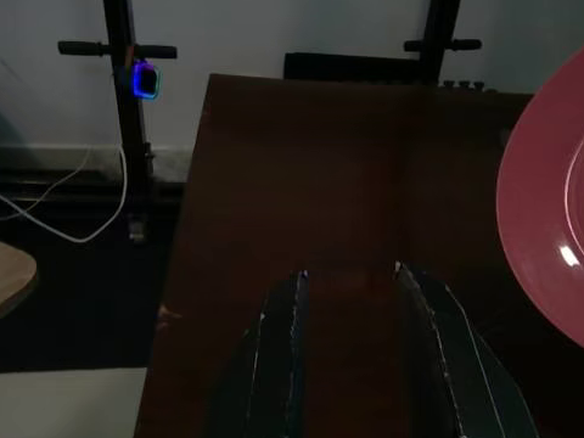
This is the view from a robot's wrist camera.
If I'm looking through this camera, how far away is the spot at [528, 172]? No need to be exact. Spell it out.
Twenty-eight centimetres

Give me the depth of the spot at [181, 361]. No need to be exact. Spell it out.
Twenty-seven centimetres

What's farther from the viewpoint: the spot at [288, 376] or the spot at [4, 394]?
The spot at [4, 394]

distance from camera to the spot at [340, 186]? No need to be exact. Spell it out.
Forty-six centimetres

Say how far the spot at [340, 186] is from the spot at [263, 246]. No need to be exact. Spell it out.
Twelve centimetres

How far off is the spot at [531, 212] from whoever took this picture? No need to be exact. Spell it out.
Twenty-seven centimetres

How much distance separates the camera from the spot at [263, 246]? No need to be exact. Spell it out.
Thirty-seven centimetres

